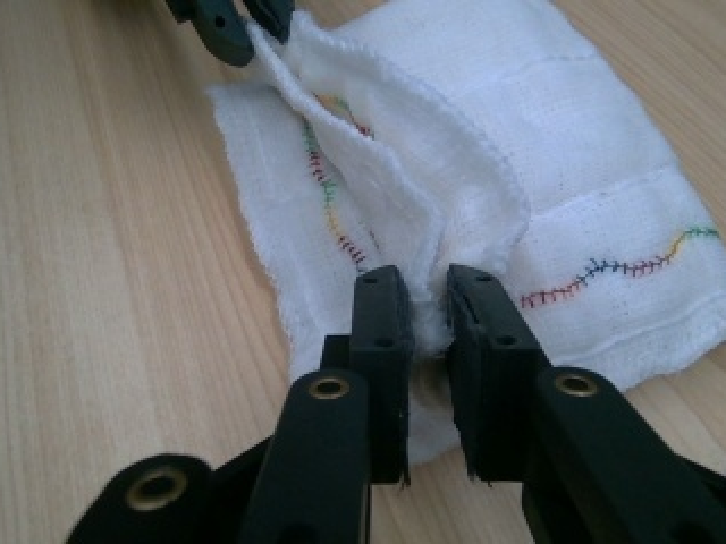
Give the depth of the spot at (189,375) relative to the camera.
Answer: about 13.4cm
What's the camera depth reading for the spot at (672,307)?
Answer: about 12.4cm
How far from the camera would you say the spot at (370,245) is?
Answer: about 13.6cm
